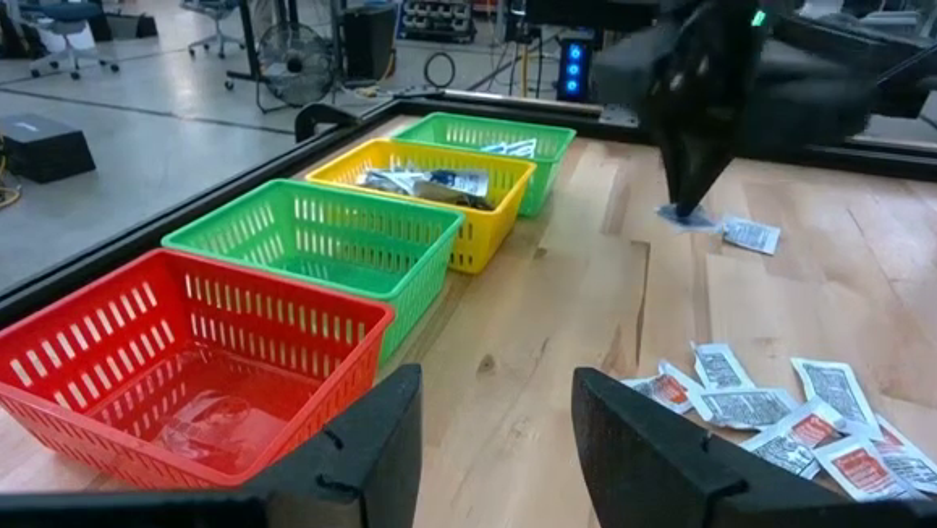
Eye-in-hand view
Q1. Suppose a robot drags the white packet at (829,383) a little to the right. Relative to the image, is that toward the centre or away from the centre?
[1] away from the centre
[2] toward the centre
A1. 1

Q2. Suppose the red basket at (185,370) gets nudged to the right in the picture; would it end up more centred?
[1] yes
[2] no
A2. 1

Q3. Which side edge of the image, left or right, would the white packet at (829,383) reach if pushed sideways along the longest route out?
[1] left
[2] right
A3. 1

